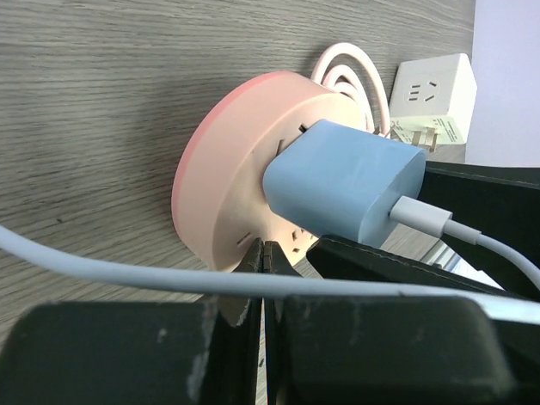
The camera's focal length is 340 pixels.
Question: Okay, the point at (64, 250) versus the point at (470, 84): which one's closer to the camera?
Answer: That would be the point at (64, 250).

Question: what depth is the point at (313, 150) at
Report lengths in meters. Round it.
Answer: About 0.12 meters.

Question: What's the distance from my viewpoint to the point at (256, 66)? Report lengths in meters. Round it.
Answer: Looks like 0.19 meters.

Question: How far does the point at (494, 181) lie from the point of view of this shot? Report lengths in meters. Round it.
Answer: I'd say 0.11 meters.

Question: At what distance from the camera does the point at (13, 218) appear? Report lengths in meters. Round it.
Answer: Somewhere near 0.11 meters.

